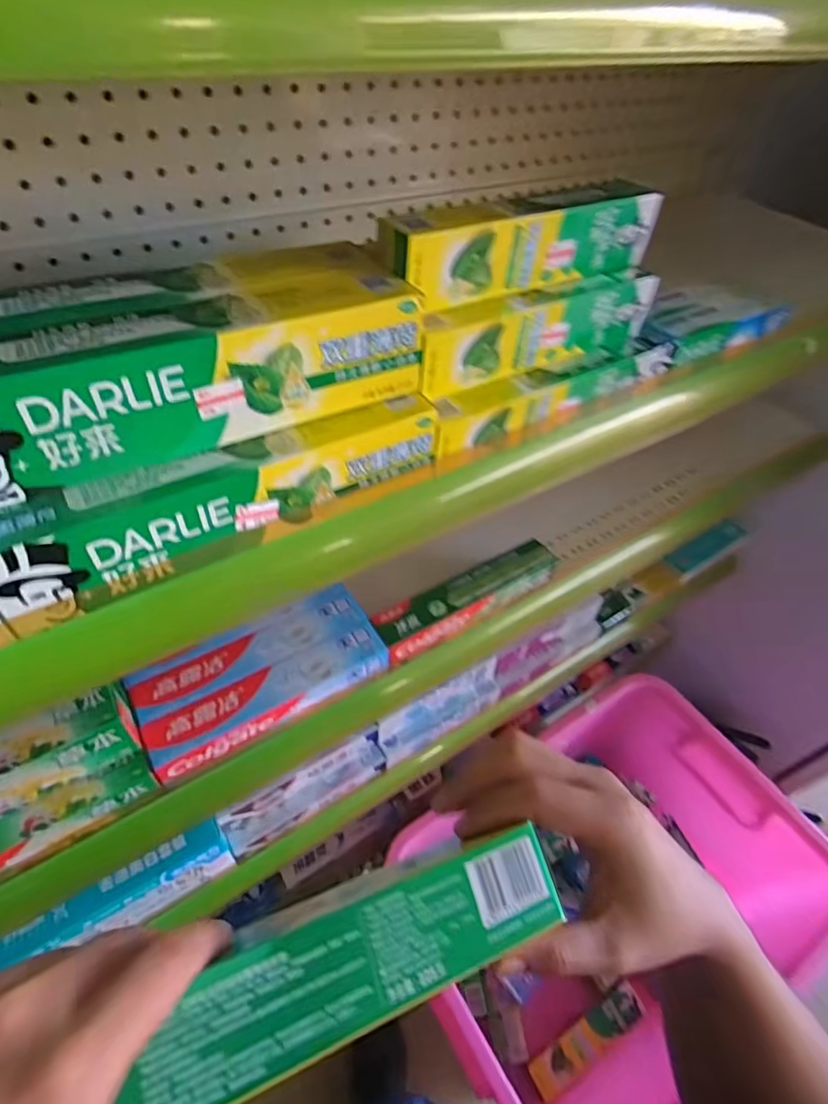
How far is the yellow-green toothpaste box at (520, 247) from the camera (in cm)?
34.7
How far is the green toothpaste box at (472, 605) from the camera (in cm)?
55.9
